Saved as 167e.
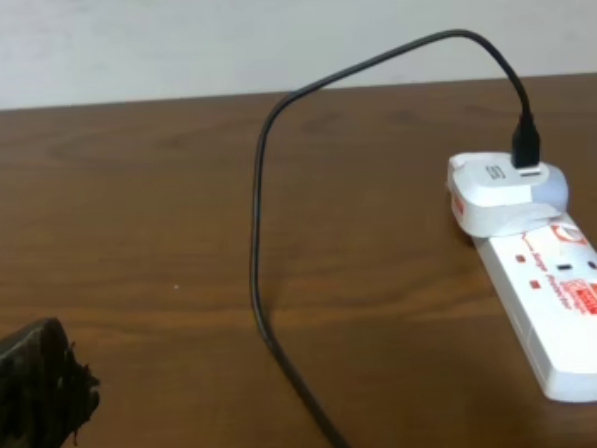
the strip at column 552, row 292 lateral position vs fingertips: right: 0.118 metres
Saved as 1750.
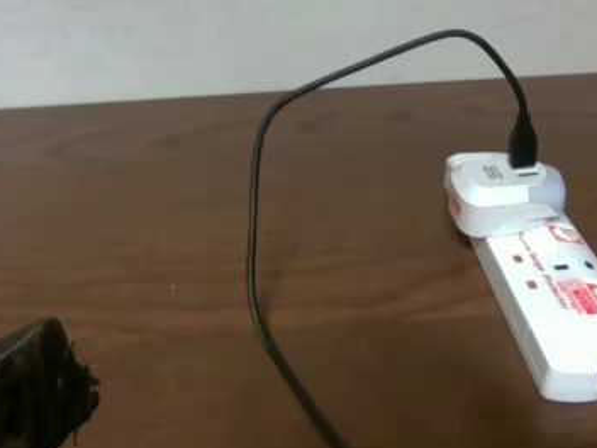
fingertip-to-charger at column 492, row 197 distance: 0.266 metres
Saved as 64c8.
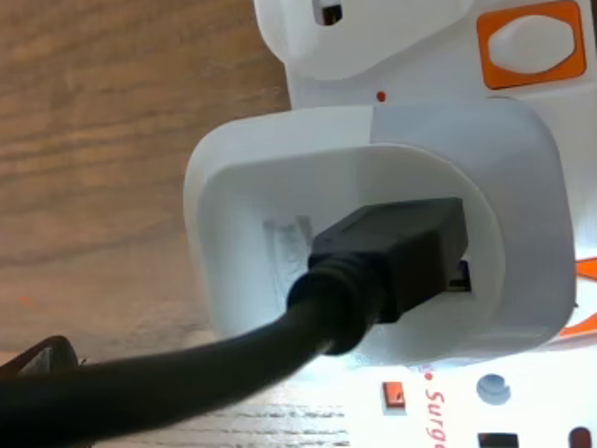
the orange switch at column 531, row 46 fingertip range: 0.071 metres
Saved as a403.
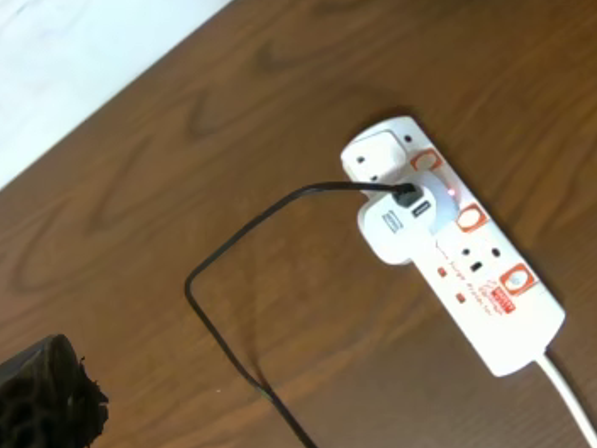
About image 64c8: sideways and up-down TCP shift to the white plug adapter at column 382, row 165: right: 0.007 metres / up: 0.034 metres
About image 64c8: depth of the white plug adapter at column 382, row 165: 0.088 metres
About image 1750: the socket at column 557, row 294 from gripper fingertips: 0.246 metres
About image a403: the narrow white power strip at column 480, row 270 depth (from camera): 0.399 metres
